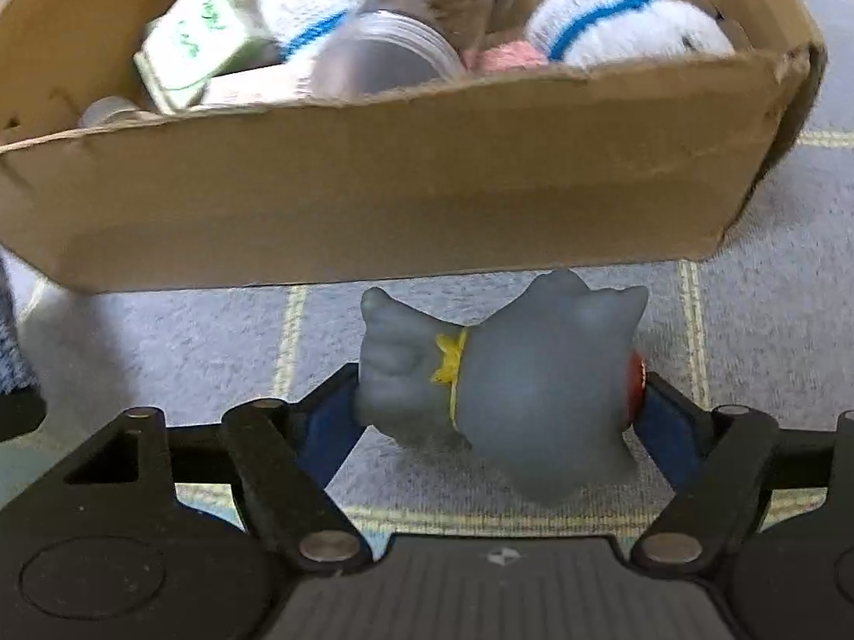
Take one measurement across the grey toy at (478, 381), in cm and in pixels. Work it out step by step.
Physical size ≈ 6.4 cm
Edge pixels: (359, 374), (642, 391)
Size in pixels = sqrt((642 - 359)^2 + (391 - 374)^2) = 284 px
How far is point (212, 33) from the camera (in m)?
0.227
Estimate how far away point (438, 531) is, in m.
0.171
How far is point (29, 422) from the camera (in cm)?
13.8
